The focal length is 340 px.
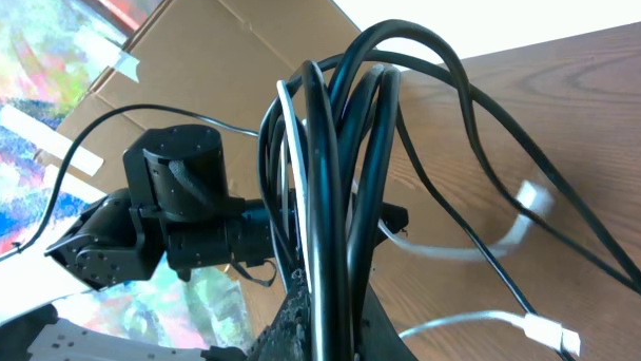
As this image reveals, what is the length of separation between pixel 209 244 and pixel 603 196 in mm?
409

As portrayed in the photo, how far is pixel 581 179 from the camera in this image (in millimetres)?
396

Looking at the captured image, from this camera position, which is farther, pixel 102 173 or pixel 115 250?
pixel 102 173

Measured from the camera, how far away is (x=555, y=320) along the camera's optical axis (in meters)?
0.330

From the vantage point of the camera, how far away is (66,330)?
1.367ft

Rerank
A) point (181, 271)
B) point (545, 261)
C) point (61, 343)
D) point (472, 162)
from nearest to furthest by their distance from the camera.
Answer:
1. point (181, 271)
2. point (545, 261)
3. point (61, 343)
4. point (472, 162)

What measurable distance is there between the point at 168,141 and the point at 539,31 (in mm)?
648

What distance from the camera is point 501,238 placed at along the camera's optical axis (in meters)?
0.430

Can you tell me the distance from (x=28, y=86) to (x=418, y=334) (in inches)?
38.19

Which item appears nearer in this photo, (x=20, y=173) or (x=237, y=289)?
(x=20, y=173)

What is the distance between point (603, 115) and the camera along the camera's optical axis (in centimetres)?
42.5

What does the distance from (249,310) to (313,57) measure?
70.2cm

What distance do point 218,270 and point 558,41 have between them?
0.977 meters

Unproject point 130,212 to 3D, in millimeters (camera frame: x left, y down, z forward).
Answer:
(165, 28, 296)

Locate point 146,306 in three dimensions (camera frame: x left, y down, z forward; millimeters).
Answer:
(494, 357, 967)

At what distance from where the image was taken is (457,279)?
44.4 centimetres

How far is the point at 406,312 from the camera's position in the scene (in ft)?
1.550

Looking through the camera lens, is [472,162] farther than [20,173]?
No

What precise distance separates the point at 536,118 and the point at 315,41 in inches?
25.54

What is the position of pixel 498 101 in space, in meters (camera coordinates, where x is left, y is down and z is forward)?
(-0.316, -0.140, 0.601)

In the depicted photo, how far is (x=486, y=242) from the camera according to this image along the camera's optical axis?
1.455ft

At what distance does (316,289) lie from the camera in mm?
62

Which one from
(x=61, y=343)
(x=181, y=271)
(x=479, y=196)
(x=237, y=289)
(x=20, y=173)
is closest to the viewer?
(x=181, y=271)
